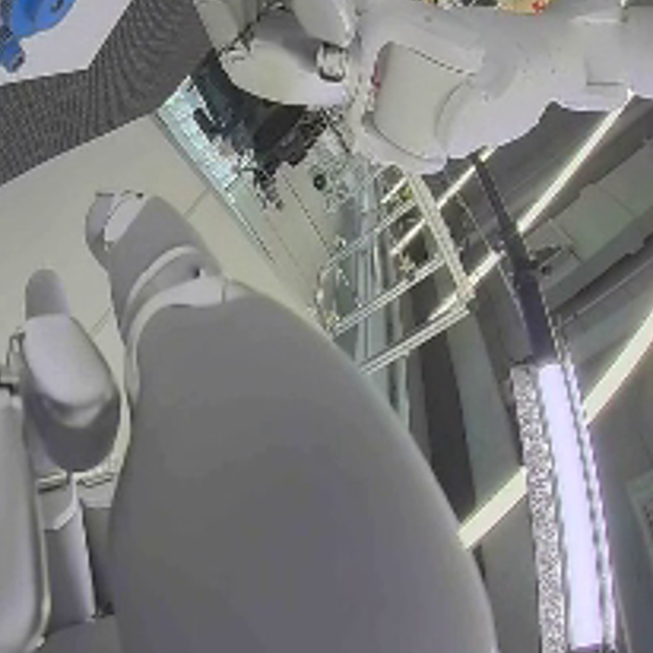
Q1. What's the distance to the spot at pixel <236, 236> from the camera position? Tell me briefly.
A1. 152.7 centimetres from the camera.

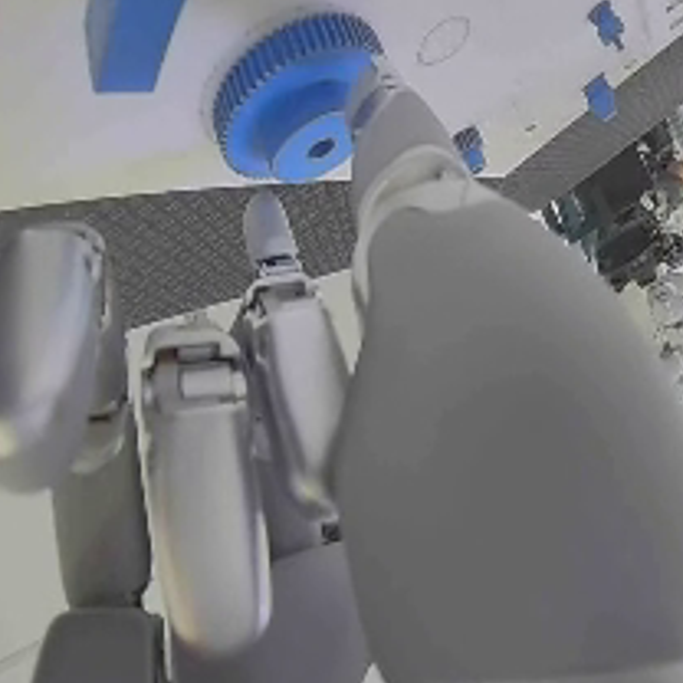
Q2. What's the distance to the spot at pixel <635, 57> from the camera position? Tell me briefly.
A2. 25.9 centimetres from the camera.

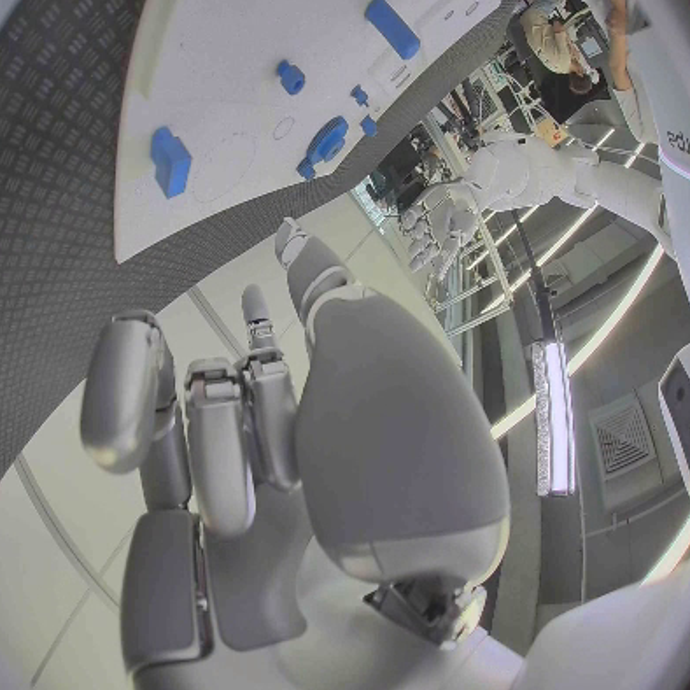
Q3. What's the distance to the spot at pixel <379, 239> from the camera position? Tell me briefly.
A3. 147.7 centimetres from the camera.

